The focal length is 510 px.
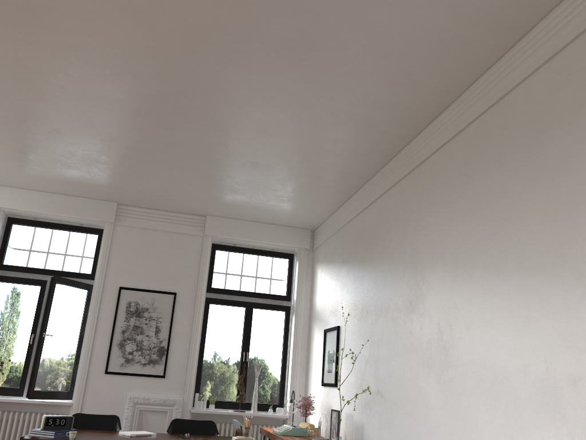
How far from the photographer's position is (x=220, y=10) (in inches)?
149

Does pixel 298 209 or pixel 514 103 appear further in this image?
pixel 298 209

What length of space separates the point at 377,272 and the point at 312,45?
2.89 meters

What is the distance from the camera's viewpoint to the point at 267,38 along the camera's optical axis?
13.3 ft

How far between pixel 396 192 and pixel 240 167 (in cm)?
204

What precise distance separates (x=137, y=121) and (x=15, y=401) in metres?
4.58

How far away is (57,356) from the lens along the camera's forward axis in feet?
24.5

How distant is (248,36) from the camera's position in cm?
405

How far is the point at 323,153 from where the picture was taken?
5.98 meters

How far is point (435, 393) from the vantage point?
440cm

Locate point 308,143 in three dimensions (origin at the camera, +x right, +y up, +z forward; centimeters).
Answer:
(18, 99, 575)

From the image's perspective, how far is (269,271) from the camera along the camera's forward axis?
8.95m

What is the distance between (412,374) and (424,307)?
650mm

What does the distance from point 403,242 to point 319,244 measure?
321 cm

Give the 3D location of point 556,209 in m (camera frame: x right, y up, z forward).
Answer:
(1.70, 0.14, 3.27)

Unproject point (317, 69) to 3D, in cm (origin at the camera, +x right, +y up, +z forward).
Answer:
(22, 140, 439)

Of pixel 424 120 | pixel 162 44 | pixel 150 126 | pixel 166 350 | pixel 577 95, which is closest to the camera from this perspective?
pixel 577 95

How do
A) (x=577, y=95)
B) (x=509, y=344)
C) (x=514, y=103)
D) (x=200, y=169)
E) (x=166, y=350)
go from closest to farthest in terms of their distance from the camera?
1. (x=577, y=95)
2. (x=509, y=344)
3. (x=514, y=103)
4. (x=200, y=169)
5. (x=166, y=350)

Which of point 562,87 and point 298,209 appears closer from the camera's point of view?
point 562,87

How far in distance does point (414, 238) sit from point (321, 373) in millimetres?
3215

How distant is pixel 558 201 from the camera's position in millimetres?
3265

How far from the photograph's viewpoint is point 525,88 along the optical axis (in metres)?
3.76

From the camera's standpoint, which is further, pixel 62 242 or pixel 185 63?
pixel 62 242
